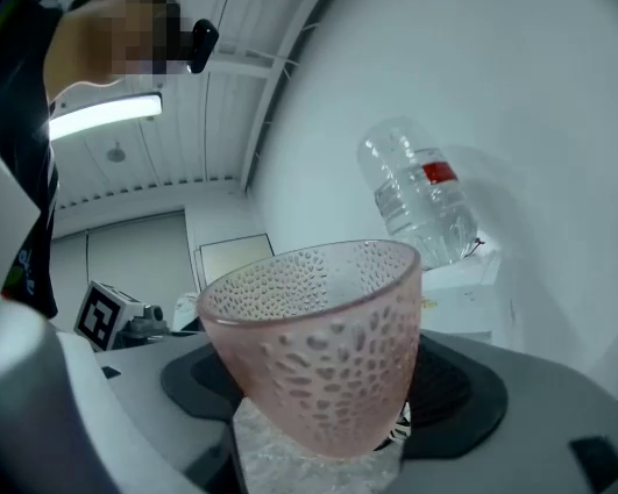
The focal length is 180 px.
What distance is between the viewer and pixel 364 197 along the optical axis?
867 mm

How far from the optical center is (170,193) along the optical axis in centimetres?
229.6

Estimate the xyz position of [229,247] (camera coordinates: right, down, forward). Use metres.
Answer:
(-1.030, 0.005, 2.213)

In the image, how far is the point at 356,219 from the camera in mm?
945

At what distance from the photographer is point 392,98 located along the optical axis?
0.594 meters

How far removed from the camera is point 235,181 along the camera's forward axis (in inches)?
107.88

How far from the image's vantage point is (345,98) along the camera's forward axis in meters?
0.819

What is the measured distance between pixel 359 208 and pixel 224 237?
2003mm

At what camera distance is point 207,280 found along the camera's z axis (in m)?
1.951

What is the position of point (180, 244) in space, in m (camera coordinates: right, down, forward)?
(-1.825, -0.019, 2.248)

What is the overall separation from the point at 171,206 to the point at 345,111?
2.649 metres

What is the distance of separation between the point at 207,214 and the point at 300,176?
1740 mm

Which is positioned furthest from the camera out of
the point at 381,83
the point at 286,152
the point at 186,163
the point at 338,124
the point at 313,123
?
the point at 186,163

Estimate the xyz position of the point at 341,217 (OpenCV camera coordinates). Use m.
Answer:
(0.198, -0.179, 1.052)

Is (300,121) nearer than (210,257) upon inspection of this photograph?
Yes

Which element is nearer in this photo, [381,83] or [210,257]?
[381,83]

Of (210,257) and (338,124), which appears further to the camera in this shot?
(210,257)

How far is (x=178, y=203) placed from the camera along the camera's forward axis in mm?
2294

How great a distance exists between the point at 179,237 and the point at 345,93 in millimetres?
2650

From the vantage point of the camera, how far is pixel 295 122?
1.302m

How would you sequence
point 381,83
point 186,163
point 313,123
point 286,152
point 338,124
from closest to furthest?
1. point 381,83
2. point 338,124
3. point 313,123
4. point 286,152
5. point 186,163

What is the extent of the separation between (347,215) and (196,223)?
7.298 feet

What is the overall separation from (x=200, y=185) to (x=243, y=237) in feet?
3.927
